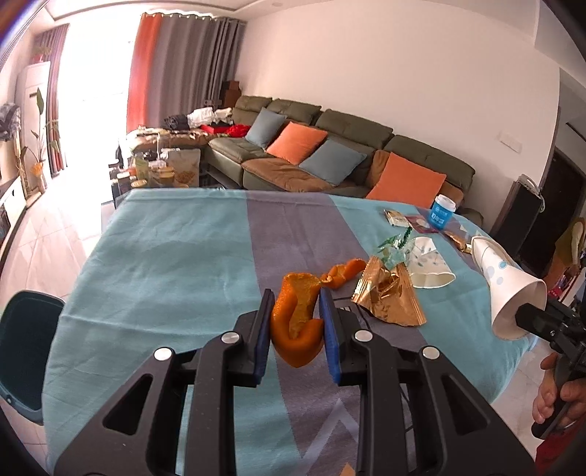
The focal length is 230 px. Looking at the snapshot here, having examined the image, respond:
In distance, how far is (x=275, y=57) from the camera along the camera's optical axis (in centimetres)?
242.6

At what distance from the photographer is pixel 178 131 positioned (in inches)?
87.63

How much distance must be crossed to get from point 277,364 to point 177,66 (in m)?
4.010

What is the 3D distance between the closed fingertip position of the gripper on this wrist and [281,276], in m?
0.147

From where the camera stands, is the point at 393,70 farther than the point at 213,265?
Yes

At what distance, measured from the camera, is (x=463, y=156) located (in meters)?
1.371

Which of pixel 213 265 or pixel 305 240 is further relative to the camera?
pixel 305 240

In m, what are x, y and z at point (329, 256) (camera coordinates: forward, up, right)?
(0.329, -0.027, 0.051)

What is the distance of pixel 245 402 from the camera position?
14.6 cm

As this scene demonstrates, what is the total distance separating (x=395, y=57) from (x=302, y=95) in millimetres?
1229

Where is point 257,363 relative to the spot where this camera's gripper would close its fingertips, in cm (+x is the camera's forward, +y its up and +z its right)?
(-5.8, -1.1, -1.3)

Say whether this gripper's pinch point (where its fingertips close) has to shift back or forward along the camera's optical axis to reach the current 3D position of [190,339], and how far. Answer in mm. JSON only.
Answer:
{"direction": "forward", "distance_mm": 47}

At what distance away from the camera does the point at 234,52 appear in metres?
2.846

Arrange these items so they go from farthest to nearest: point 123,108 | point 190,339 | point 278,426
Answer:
point 123,108
point 190,339
point 278,426

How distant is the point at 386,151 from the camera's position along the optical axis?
1579 millimetres

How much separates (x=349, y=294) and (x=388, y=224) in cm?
25.3

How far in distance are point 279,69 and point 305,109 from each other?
107.7 centimetres

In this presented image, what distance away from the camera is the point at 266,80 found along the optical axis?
2.672 m

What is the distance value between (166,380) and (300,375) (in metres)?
0.153

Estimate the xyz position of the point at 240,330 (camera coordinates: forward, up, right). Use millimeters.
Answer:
(92, -41, -24)

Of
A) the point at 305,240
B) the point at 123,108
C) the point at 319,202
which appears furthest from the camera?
the point at 123,108

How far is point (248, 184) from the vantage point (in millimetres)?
1748

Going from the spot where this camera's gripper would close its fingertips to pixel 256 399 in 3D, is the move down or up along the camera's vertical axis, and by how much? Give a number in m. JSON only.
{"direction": "down", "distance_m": 0.100}

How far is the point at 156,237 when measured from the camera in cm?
27.8

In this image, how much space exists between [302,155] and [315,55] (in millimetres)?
1473

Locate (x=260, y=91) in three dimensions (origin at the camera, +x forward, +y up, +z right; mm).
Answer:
(2795, 2156, -499)

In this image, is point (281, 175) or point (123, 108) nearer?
point (281, 175)
